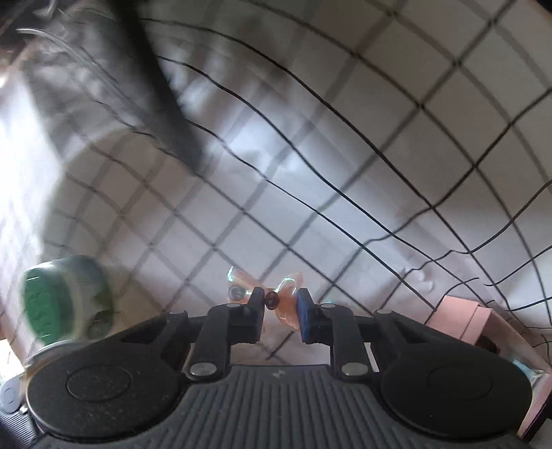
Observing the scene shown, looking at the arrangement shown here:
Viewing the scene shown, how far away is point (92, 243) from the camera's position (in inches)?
8.02

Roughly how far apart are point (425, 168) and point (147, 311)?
25.3 cm

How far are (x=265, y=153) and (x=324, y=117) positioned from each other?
56 millimetres

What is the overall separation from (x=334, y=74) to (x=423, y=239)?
145 mm

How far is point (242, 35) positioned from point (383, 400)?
0.225 m

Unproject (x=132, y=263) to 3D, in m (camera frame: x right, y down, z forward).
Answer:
(-0.135, 0.024, 0.204)

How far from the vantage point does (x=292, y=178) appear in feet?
0.633

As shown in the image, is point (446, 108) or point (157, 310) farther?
point (157, 310)

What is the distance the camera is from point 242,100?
0.180 metres

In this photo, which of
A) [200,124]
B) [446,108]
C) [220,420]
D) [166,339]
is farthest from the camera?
[200,124]

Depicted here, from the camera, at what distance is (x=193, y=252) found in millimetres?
202

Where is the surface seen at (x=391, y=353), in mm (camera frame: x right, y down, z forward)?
(32, 33, 63)

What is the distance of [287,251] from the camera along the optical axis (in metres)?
0.204

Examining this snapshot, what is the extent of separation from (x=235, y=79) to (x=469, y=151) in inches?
7.11

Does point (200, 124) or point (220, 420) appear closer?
point (220, 420)

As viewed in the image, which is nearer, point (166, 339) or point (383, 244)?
point (166, 339)

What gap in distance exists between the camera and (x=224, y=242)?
0.202 m

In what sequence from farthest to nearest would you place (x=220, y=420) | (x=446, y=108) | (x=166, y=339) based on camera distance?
(x=446, y=108), (x=166, y=339), (x=220, y=420)

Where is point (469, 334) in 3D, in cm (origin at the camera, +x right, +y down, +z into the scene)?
(14.2, 7.3, 14.5)

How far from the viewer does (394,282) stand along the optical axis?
0.686 feet

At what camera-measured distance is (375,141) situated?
153 millimetres

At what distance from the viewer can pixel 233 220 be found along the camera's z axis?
20.3 centimetres

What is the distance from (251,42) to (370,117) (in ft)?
0.352
